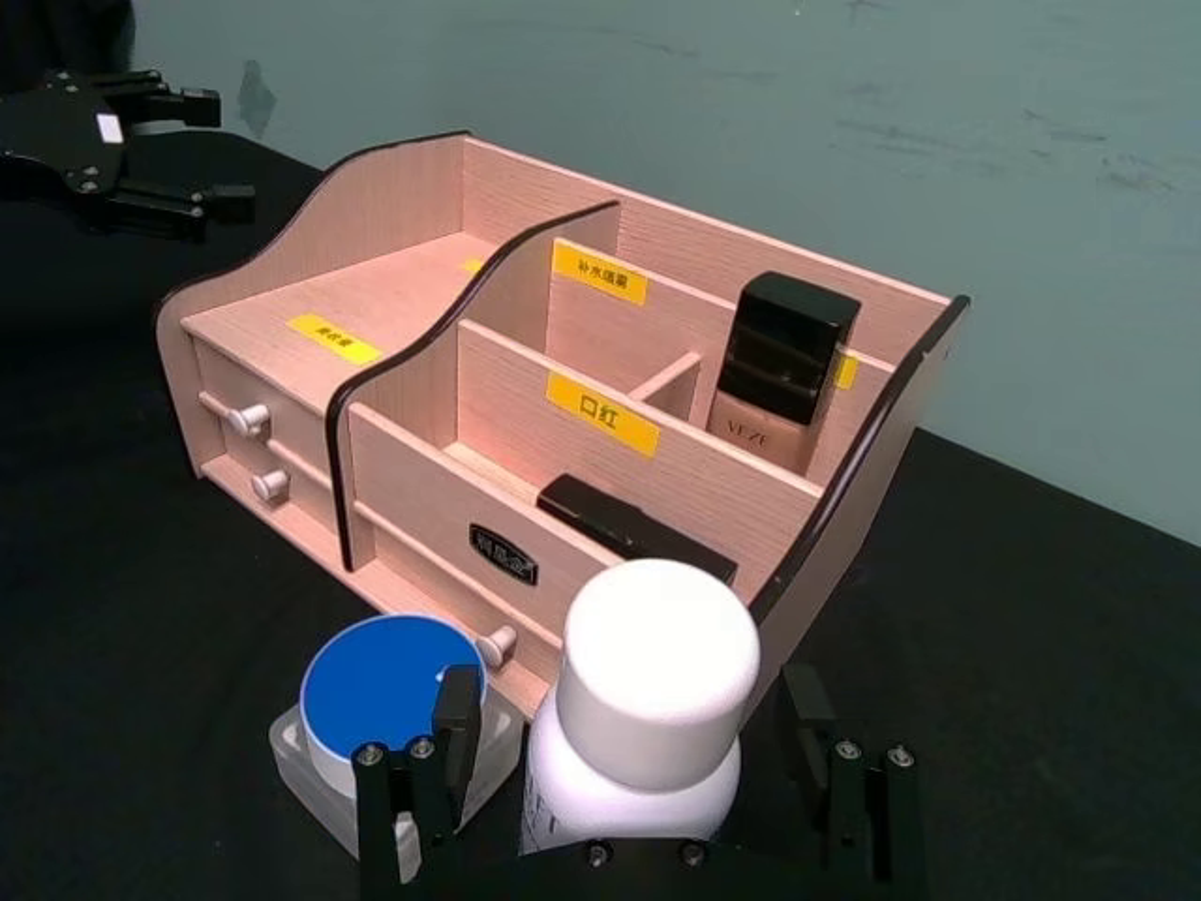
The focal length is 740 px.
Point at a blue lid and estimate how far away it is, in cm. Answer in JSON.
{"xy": [368, 689], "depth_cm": 21.8}
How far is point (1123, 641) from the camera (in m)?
0.34
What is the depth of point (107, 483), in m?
0.35
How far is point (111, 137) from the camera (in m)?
0.34
